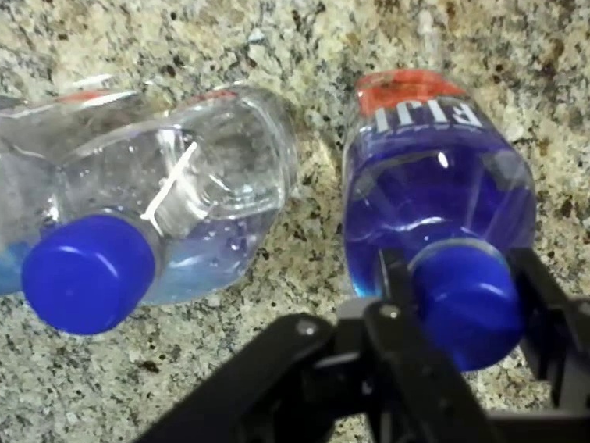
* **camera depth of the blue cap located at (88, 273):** 5.9 inches
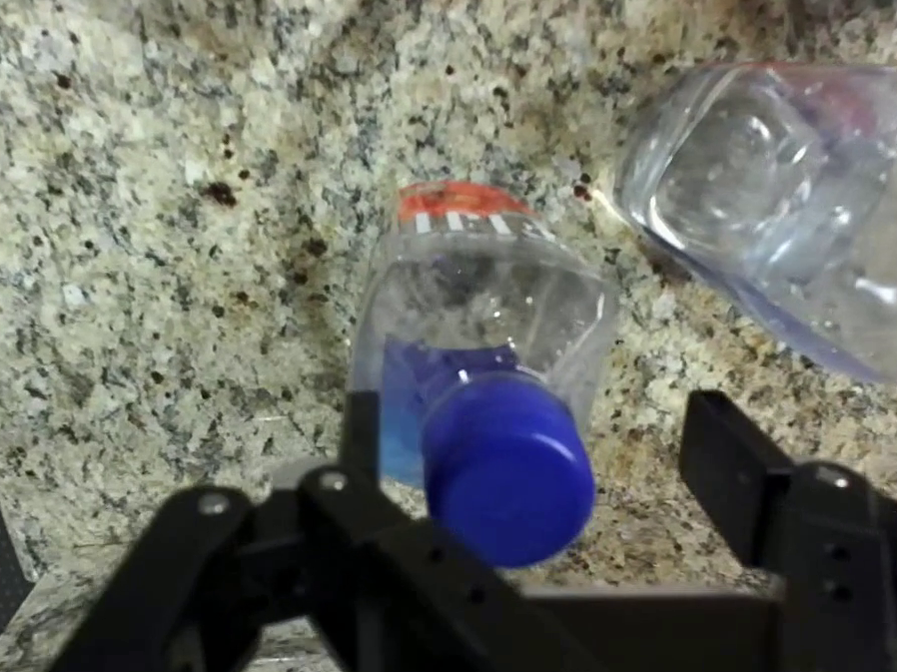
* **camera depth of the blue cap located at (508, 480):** 4.9 inches
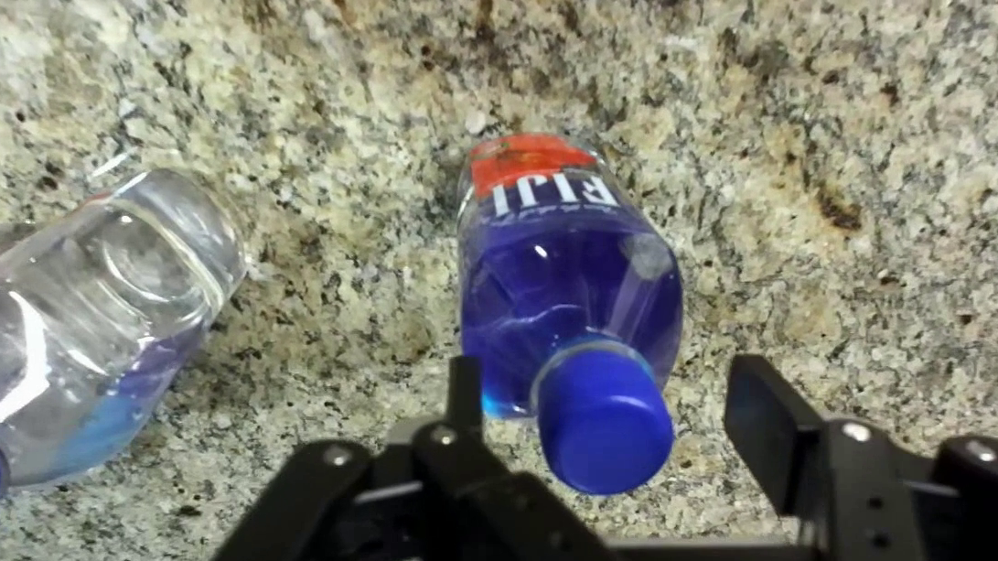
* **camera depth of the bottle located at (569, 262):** 7.0 inches
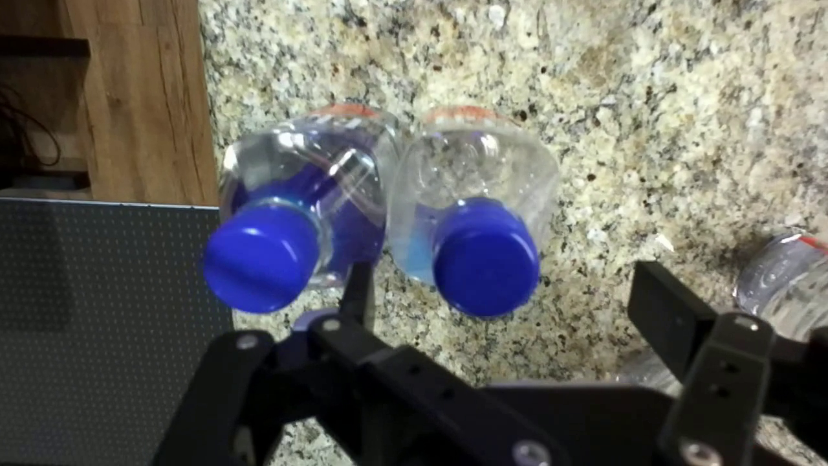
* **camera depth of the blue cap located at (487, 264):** 5.1 inches
